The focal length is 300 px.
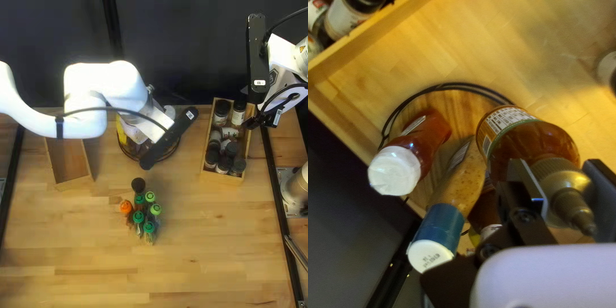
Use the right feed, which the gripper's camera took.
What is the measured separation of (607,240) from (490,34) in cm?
32.7

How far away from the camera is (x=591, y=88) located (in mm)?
404

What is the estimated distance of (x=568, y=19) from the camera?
0.376 metres

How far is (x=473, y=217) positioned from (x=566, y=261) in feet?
0.826

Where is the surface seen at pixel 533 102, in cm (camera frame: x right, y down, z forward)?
(9.7, -7.1, 42.4)

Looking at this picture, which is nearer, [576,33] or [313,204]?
[576,33]

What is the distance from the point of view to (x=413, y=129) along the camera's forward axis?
352mm

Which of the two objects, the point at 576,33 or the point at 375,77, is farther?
the point at 375,77

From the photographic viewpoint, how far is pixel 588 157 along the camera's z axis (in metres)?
0.444

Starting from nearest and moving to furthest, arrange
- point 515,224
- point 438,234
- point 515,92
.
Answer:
1. point 515,224
2. point 438,234
3. point 515,92

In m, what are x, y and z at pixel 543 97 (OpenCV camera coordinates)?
(0.110, -0.077, 0.419)

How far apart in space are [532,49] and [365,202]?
49.2cm

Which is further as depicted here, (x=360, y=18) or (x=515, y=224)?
(x=360, y=18)

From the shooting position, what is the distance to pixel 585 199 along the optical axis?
0.151 m

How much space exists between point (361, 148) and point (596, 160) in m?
0.428

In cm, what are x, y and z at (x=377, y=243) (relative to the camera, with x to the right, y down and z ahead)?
(-18.8, 20.0, 64.7)

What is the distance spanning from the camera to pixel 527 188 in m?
0.130

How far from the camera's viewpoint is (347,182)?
0.672 meters

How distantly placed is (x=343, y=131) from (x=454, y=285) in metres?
0.458

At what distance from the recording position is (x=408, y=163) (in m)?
0.296

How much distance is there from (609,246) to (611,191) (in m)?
0.055

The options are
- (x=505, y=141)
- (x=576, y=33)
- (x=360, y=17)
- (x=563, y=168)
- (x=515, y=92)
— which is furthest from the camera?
(x=515, y=92)

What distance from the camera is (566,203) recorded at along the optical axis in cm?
13.9
